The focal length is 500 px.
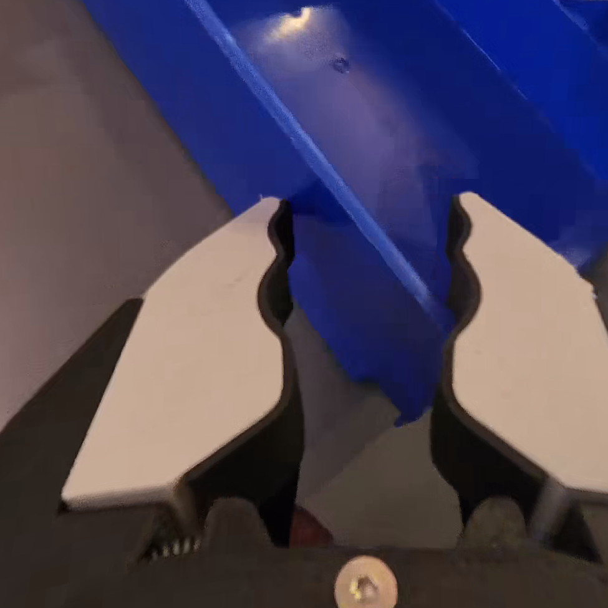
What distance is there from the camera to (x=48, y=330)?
188 mm

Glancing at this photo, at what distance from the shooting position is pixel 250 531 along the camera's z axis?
6.2cm

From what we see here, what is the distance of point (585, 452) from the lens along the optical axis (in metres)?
0.06

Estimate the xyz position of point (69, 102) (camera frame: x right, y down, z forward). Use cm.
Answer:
(-9.6, -8.8, 21.7)

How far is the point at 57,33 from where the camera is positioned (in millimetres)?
227

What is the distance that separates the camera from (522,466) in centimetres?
6.4

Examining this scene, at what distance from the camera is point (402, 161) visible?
23.5 centimetres

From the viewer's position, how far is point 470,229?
0.346 ft

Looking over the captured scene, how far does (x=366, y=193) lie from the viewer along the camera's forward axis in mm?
226

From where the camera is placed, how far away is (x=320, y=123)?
0.765 feet
